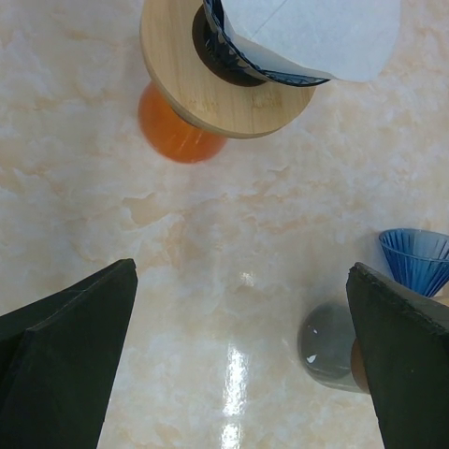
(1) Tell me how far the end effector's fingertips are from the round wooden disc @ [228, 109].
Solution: roughly 11.5 centimetres
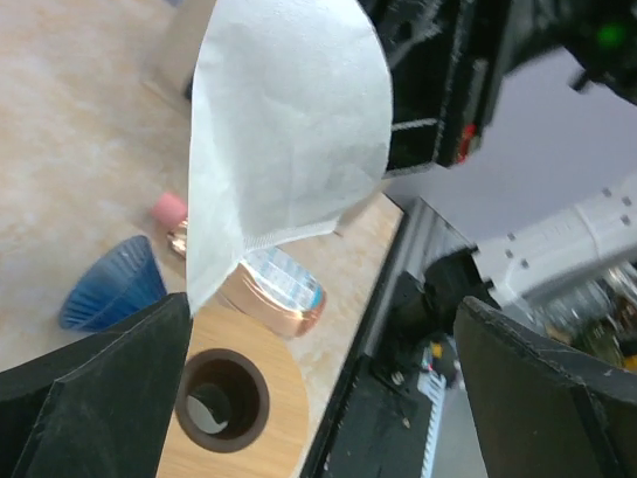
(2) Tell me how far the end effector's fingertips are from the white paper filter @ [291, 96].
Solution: roughly 7.1 centimetres
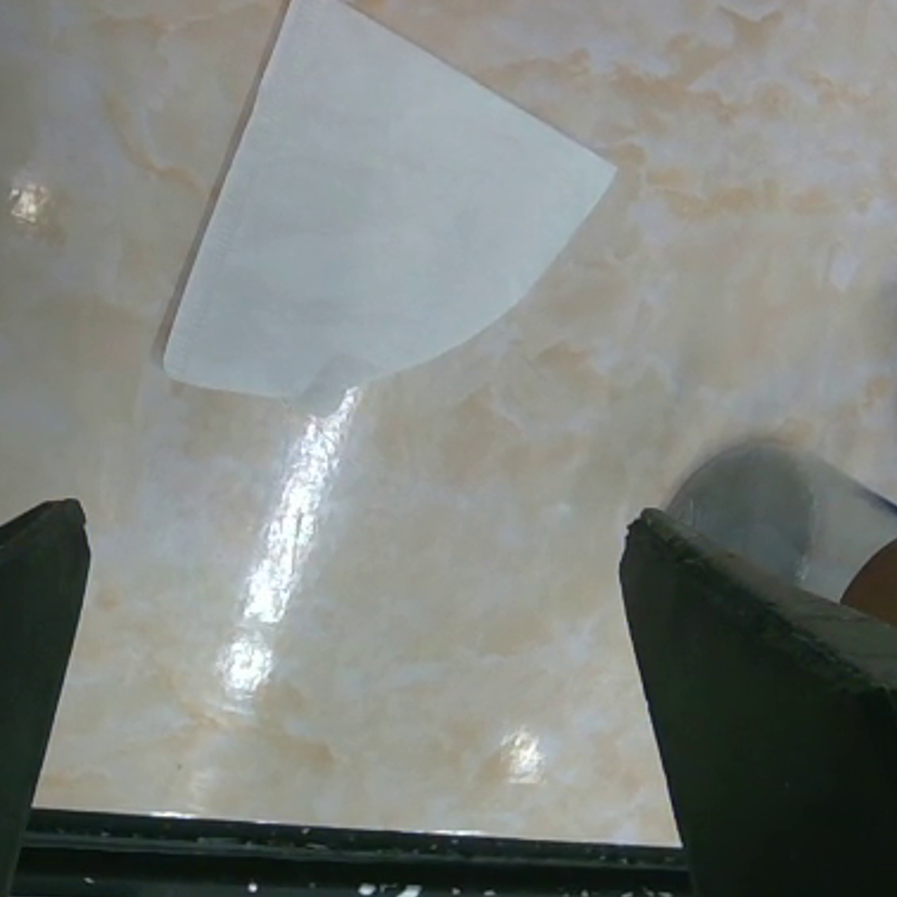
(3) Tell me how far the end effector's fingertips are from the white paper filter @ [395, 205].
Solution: roughly 15.2 centimetres
